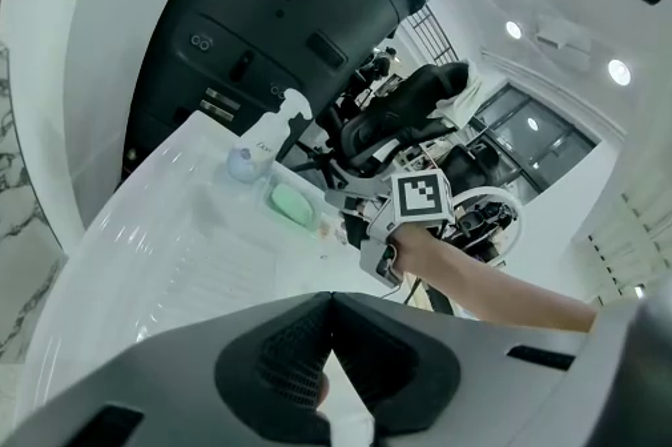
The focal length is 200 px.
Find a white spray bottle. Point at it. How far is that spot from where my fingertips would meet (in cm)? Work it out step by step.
Where the fingertips would meet: at (348, 287), depth ≈ 11.0 cm
White spray bottle: at (256, 149), depth ≈ 27.1 cm
Ahead = object depth - fingertip depth = 27.1 - 11.0 = 16.1 cm
Right of the fingertips ≈ -11.9 cm
Down from the fingertips ≈ -11.8 cm
Total distance = sqrt(ahead^2 + right^2 + down^2) = sqrt(16.1^2 + (-11.9)^2 + (-11.8)^2) = 23.2 cm
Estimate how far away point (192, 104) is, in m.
0.441
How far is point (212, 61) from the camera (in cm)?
38.4
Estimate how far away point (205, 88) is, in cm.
42.4
